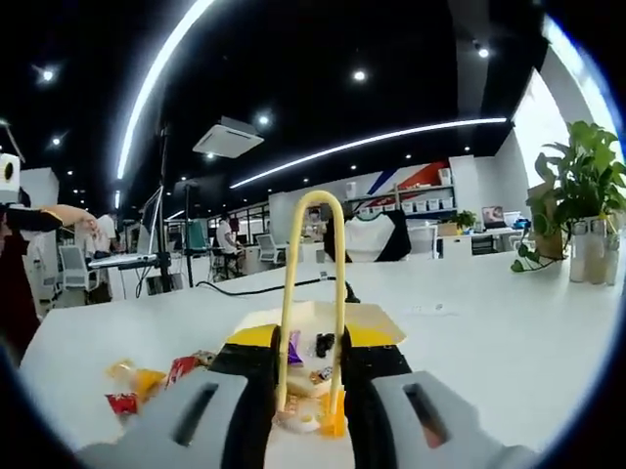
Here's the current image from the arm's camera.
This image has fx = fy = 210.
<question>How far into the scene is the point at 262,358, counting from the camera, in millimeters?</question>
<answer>69 millimeters.</answer>
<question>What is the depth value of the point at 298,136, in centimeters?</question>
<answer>365.9 centimeters.</answer>
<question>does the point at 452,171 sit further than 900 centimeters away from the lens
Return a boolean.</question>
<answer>False</answer>
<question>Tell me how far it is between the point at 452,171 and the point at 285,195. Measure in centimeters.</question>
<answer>475.6 centimeters.</answer>
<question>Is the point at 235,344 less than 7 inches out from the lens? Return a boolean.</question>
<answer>True</answer>
